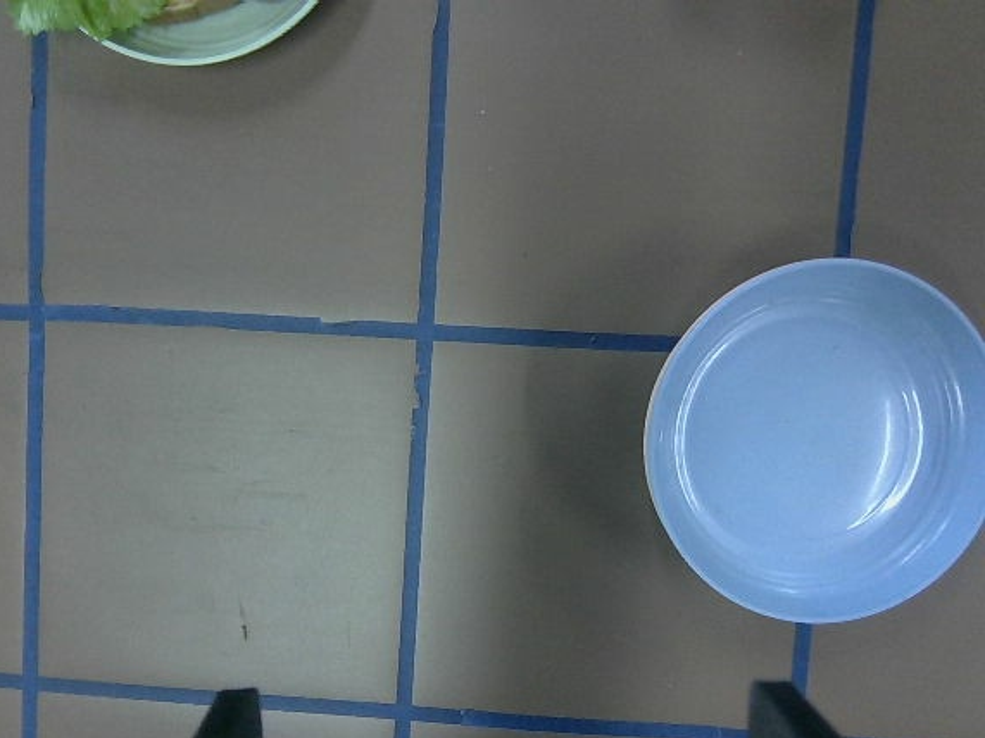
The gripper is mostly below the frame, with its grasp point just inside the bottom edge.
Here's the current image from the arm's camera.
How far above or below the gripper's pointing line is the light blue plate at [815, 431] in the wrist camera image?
1.3 centimetres up

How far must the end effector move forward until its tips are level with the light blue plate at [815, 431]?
31.7 centimetres

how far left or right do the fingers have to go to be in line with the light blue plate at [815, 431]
20.8 centimetres to the right

